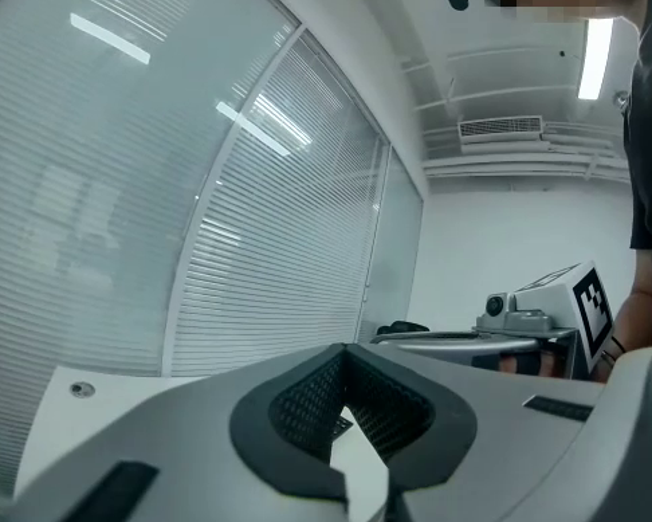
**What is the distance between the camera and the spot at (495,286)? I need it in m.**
1.620m

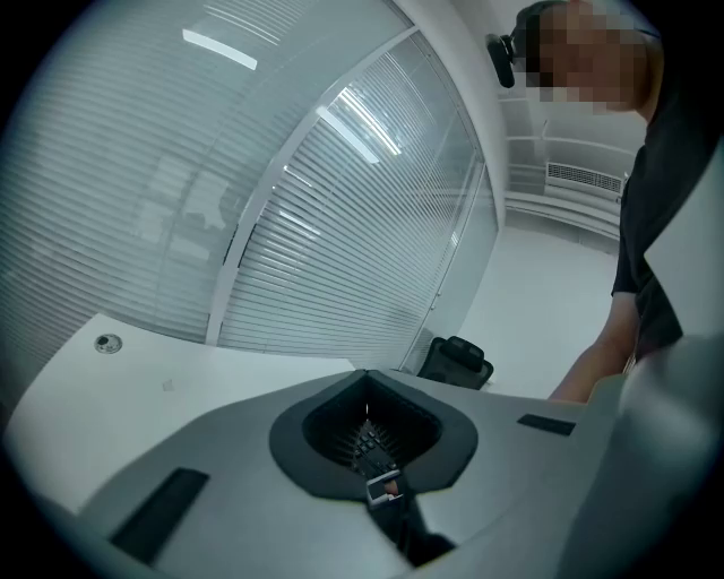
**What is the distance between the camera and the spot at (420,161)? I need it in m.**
0.603m

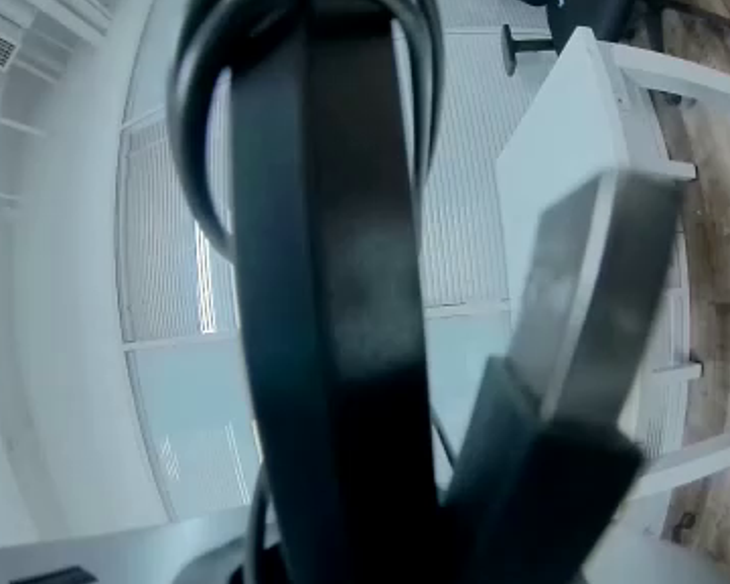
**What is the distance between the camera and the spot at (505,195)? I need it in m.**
0.856m

